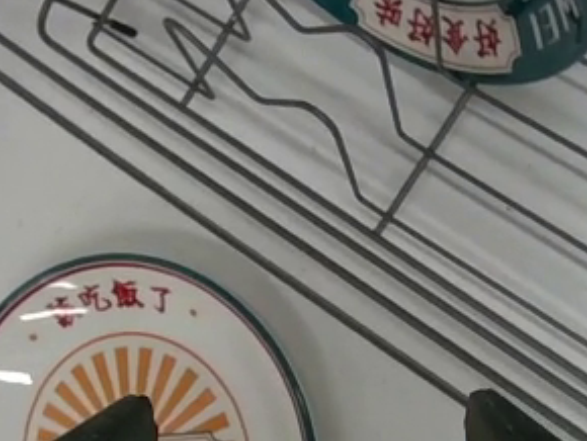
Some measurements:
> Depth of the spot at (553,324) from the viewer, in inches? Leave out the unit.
12.5
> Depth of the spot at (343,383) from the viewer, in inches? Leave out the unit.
13.7
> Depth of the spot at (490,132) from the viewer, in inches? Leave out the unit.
13.3
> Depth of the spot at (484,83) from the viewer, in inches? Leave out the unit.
12.9
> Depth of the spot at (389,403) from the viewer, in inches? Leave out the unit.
13.3
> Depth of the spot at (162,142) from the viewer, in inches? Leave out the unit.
15.5
